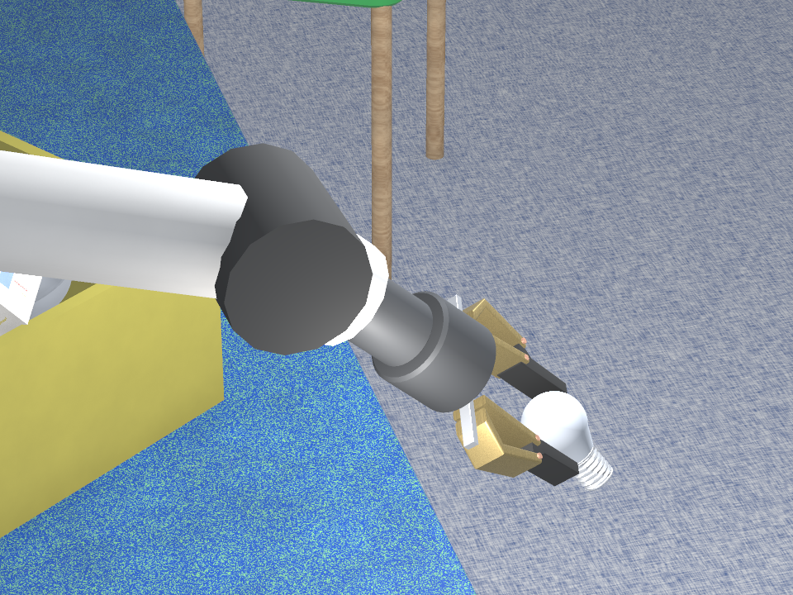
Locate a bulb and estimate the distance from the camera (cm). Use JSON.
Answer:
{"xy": [567, 435], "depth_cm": 175.9}

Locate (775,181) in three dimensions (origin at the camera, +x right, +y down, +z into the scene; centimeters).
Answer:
(57.7, -17.7, 375.5)

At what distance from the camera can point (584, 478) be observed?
178.7 centimetres

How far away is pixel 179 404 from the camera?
6.798 feet

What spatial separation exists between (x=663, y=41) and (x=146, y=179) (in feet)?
8.949

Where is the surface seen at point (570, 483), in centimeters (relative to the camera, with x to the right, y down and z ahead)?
(21.8, 23.3, 309.4)

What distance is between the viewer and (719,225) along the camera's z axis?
364.2cm

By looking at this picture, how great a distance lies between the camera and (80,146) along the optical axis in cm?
250.7

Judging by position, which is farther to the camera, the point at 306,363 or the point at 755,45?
the point at 755,45

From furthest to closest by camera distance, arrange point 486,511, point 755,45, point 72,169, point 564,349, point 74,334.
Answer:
1. point 755,45
2. point 564,349
3. point 486,511
4. point 74,334
5. point 72,169

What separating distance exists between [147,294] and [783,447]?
4.517ft

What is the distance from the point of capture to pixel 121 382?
2002mm

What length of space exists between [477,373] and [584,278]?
185.3cm

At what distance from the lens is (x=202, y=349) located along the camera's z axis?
2071 millimetres

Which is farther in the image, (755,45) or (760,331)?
(755,45)

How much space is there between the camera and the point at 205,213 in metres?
1.532

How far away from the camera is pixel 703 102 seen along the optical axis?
397.6 cm

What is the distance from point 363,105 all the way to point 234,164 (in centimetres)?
239.1
